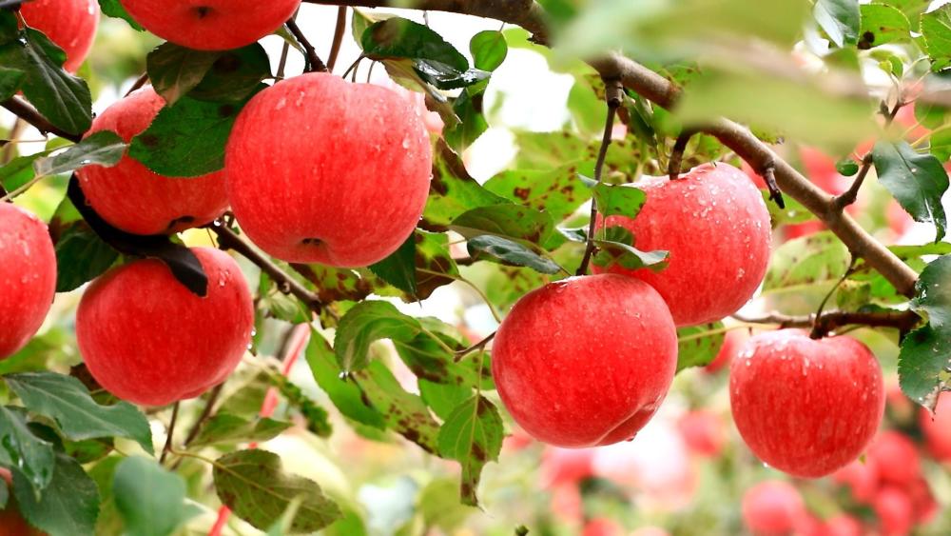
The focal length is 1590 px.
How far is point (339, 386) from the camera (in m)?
0.904
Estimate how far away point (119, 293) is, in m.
0.737
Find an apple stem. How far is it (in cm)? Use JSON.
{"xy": [602, 152], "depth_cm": 70.4}
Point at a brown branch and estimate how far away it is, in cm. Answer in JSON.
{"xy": [840, 320], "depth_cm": 85.1}
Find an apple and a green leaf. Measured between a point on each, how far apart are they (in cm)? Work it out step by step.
Apple: pixel (327, 170), depth ≈ 61.6 cm
Green leaf: pixel (186, 138), depth ≈ 66.9 cm
Difference in the image plane ≈ 6.7 cm
Depth difference = 66.9 − 61.6 = 5.3 cm
Distance = √(difference in the image plane² + depth difference²) = √(6.7² + 5.3²) = 8.5 cm
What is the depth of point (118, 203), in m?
0.711
